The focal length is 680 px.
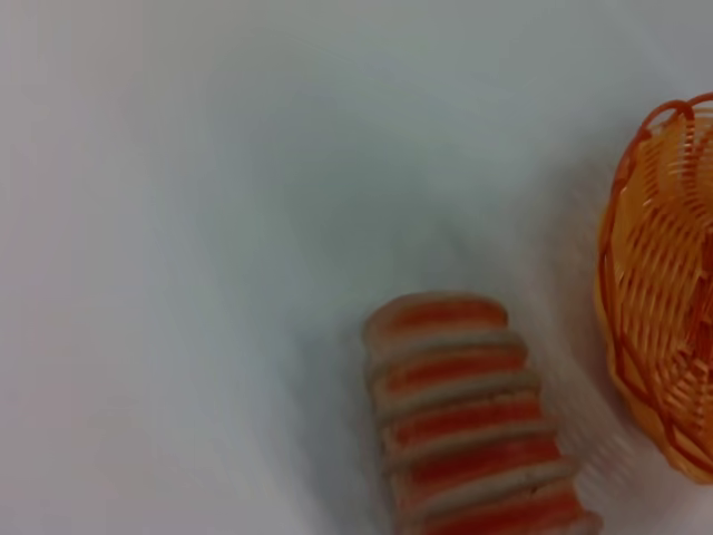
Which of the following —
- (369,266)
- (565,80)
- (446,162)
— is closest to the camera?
(369,266)

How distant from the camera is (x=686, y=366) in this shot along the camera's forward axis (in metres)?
0.257

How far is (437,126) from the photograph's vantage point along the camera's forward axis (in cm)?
31.0

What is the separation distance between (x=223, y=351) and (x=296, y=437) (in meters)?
0.039

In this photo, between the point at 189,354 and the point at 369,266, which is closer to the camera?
the point at 189,354

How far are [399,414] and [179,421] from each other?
7.1 centimetres

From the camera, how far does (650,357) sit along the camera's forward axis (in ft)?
0.847

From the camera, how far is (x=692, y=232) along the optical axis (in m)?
0.290

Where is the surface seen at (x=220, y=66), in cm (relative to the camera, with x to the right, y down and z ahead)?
(-5.6, -8.9, 29.7)

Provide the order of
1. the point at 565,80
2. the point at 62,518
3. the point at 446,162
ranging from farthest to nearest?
the point at 565,80 → the point at 446,162 → the point at 62,518

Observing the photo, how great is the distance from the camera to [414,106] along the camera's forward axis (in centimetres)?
31.2

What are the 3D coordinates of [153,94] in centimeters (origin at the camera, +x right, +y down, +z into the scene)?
(-8.0, -7.3, 28.1)

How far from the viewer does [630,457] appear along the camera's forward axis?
0.831ft

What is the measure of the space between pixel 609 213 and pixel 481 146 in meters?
0.082

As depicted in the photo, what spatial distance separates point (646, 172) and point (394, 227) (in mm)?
105

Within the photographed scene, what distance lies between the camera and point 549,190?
307 millimetres

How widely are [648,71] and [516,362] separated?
223 mm

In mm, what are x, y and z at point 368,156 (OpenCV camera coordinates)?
(8, -49, 292)

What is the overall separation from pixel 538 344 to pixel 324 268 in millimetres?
89

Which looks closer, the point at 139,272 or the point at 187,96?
the point at 139,272

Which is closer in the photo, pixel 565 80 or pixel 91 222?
pixel 91 222

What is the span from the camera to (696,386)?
25.2 centimetres

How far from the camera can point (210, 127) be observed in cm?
28.0
